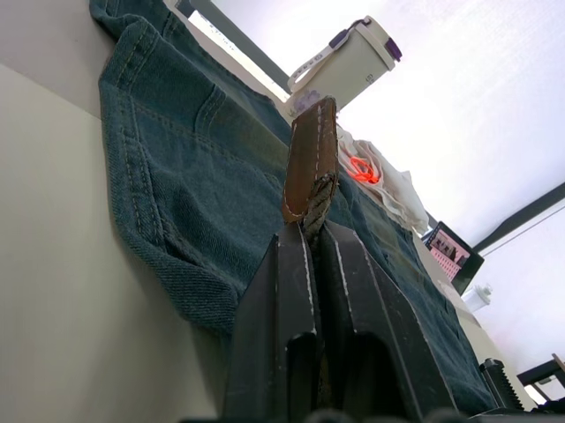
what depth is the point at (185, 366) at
12.7 cm

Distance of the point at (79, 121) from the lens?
17.6 cm

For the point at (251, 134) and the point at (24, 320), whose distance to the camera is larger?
the point at (251, 134)

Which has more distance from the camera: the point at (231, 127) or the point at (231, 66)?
the point at (231, 66)

